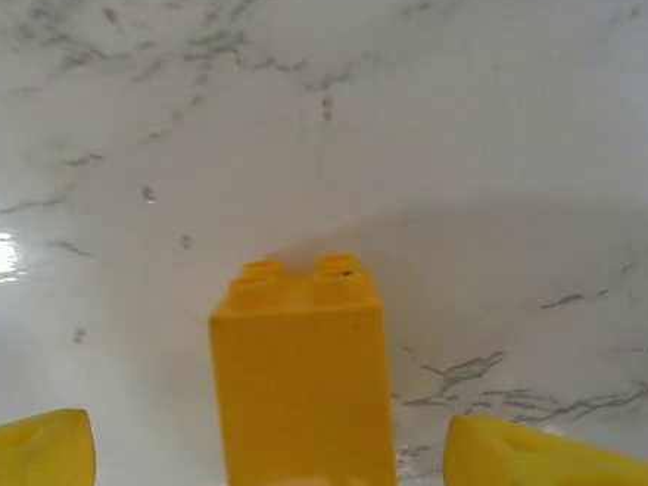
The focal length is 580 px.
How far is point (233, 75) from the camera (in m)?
0.131
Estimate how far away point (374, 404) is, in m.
0.102
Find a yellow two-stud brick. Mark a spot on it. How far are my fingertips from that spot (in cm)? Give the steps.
Where the fingertips would meet: pixel (269, 443), depth: about 9.3 cm
Yellow two-stud brick: pixel (307, 385), depth: about 10.3 cm
Ahead = object depth - fingertip depth = 10.3 - 9.3 = 1.0 cm
Right of the fingertips: about 0.7 cm
Down from the fingertips: about -0.7 cm
Straight-line distance = sqrt(ahead^2 + right^2 + down^2) = sqrt(1.0^2 + 0.7^2 + (-0.7)^2) = 1.4 cm
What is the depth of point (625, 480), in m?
0.069
